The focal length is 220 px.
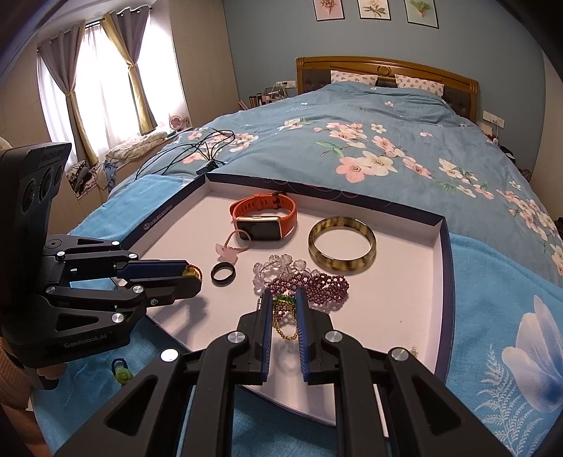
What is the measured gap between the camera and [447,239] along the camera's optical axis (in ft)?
0.479

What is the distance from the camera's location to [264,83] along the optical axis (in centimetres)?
208.6

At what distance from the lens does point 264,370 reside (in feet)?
0.225

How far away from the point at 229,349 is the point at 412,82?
6.660 feet

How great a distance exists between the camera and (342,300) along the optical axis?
0.505 feet

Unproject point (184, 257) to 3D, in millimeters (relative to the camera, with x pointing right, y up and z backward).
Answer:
(-100, -15, -206)

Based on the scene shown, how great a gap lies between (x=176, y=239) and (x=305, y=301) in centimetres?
18.4

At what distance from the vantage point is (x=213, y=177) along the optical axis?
27.8 centimetres

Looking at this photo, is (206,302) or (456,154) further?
(456,154)

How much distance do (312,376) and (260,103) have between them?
2.537 metres

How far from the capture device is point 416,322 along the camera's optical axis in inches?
5.13

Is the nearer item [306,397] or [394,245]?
[306,397]

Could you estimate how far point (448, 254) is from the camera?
13.7 cm

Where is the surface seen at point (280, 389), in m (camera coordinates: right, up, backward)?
(-0.001, -0.091, -0.113)

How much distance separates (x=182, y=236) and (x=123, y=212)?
7.37 inches

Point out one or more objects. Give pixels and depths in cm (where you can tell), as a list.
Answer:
- small pink stone charm (228, 253): 19.2 cm
- bed (352, 116): 70.7 cm
- purple beaded bracelet (317, 287)
- thin gold chain (286, 329)
- clear bracelet (282, 267)
- orange smartwatch (264, 220): 19.3 cm

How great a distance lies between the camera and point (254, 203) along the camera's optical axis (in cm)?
24.0

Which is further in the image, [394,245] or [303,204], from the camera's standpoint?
[303,204]
